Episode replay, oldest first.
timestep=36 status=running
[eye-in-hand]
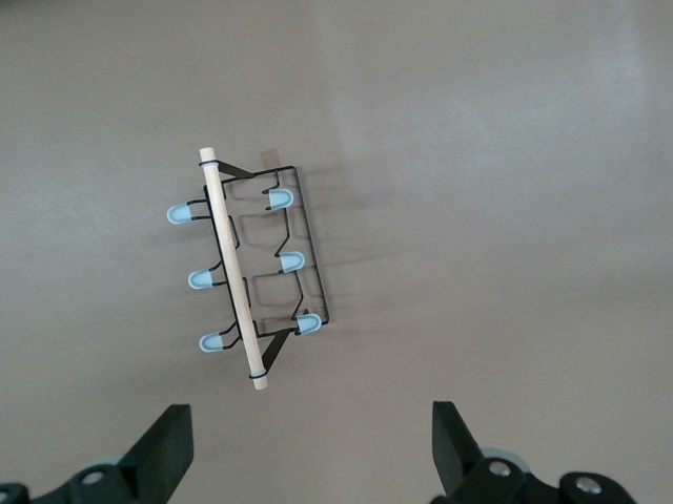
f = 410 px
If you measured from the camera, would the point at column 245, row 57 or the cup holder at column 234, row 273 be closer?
cup holder at column 234, row 273
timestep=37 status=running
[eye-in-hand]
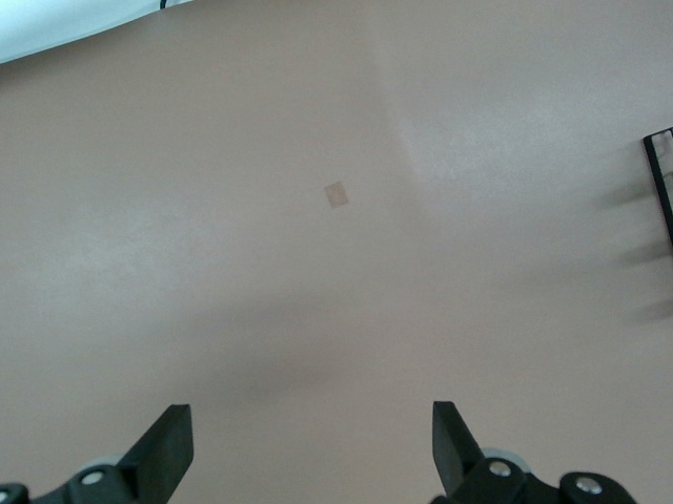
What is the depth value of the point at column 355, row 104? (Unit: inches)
20.1
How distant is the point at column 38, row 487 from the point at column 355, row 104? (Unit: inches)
27.5
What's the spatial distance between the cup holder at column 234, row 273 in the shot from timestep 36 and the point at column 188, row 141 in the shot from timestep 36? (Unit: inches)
10.2
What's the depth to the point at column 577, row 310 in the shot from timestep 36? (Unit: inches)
22.7
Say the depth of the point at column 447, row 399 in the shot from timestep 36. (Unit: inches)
23.5
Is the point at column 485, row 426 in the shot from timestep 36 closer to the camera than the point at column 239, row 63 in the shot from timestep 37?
No
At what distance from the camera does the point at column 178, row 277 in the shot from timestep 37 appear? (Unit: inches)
21.5
